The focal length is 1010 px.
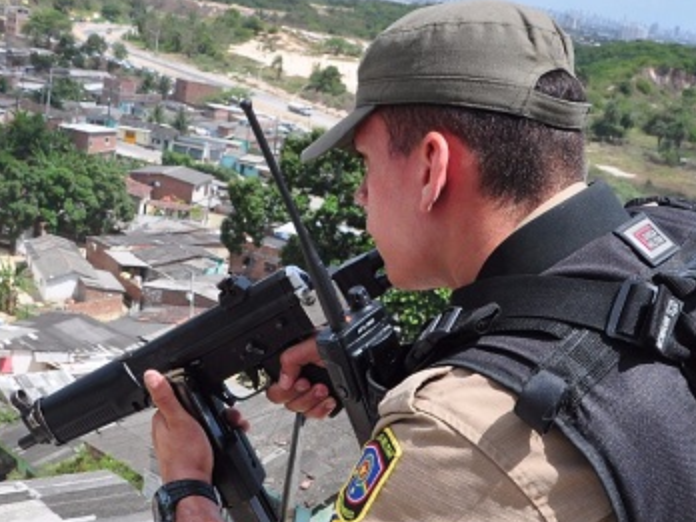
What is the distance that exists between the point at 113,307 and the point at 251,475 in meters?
23.9

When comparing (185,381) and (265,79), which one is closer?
(185,381)

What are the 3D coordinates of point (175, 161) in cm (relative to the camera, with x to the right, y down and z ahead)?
(-721, -414, 4192)

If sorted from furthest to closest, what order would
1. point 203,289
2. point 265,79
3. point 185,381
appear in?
point 265,79, point 203,289, point 185,381

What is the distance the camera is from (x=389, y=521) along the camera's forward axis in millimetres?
1248

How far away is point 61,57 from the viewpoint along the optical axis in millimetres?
62343

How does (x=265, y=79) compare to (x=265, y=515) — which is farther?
(x=265, y=79)

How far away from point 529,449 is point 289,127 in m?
41.2

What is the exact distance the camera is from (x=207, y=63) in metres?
76.1

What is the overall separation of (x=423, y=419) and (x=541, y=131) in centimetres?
50

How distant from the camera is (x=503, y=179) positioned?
4.94ft

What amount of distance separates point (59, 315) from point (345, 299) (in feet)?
69.2

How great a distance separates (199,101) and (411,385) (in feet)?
187

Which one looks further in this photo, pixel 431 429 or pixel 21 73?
pixel 21 73

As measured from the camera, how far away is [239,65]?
248 feet

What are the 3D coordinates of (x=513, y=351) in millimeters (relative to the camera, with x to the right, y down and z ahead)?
(208, 114, 1278)

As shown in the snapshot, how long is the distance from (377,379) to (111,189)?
30048 millimetres

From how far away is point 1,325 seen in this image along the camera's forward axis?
2153cm

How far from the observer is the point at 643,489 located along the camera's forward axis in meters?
1.19

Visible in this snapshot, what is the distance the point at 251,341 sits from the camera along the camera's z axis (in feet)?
7.60

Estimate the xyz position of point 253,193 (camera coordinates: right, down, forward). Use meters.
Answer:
(-2.29, -1.62, 24.16)

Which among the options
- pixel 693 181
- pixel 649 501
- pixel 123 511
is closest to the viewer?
pixel 649 501

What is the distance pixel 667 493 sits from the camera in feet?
3.95
